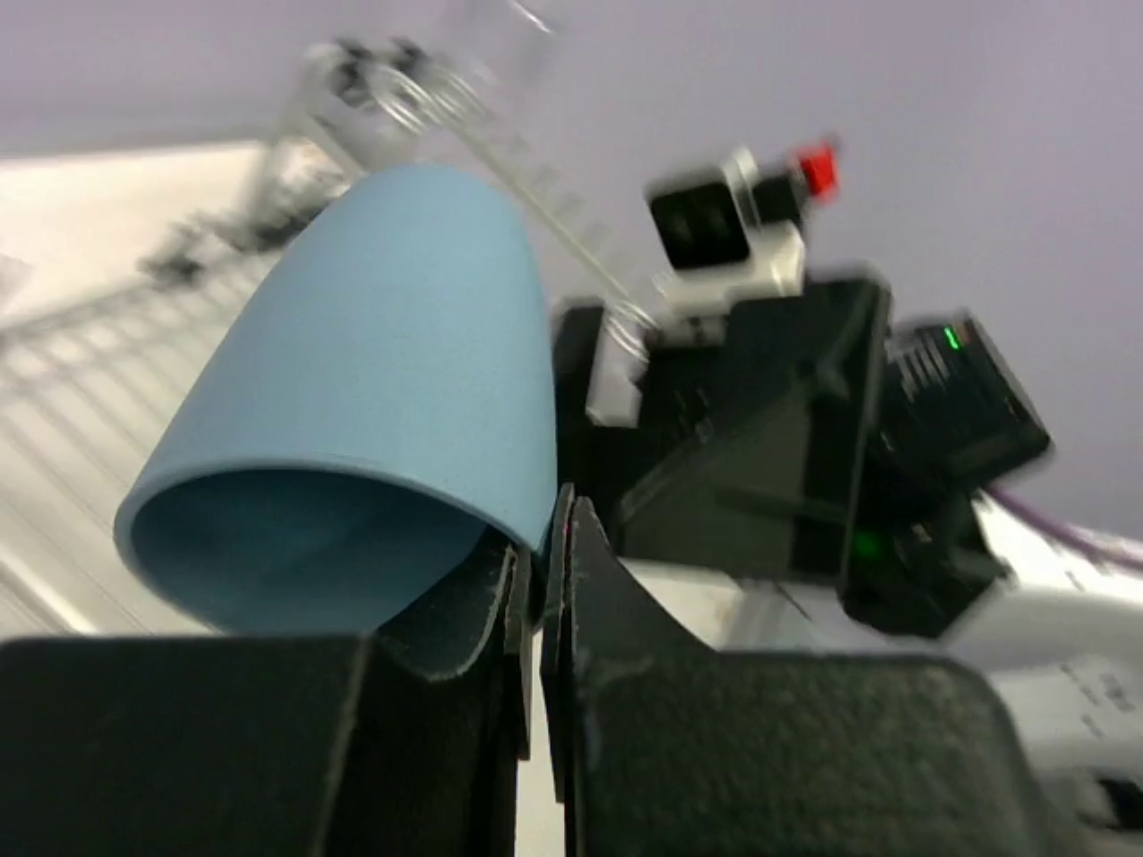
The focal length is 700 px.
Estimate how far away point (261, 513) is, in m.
0.15
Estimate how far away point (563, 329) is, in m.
0.30
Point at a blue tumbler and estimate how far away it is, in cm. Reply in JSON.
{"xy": [367, 382], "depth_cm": 11.1}
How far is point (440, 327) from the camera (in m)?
0.12
